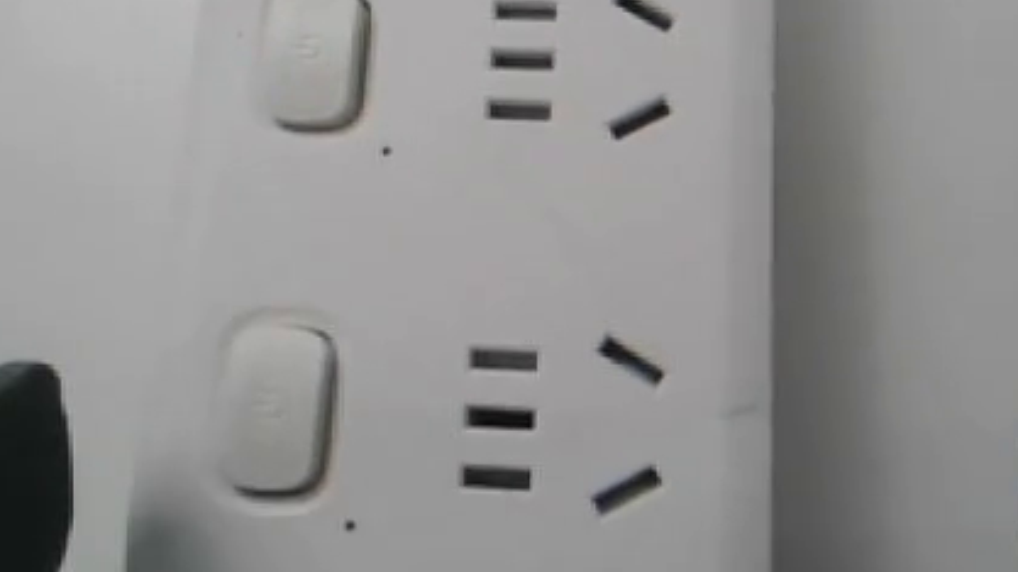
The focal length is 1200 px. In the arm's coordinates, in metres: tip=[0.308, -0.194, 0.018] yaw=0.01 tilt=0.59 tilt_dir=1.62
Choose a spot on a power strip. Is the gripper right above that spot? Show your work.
Power strip: at (496, 201)
Spot straight below the gripper: (556, 488)
Gap right in the picture: about -0.006 m
Gap up in the picture: about 0.028 m
Picture right, in the arm's axes = (cos(yaw), sin(yaw)) = (cos(0.01), sin(0.01)) = (1.000, 0.010)
Picture up, in the arm's axes = (-sin(yaw), cos(yaw)) = (-0.010, 1.000)
Move = gap right * picture right + gap up * picture up = -0.006 * (1.000, 0.010) + 0.028 * (-0.010, 1.000) = (-0.006, 0.028) m
Target = tip + move = (0.308, -0.194) + (-0.006, 0.028) = (0.302, -0.166) m
Length of the move = sqrt((-0.006)^2 + 0.028^2) = 0.029 m
Lined up (within 0.02 m)? 0.029 >= 0.02, so no
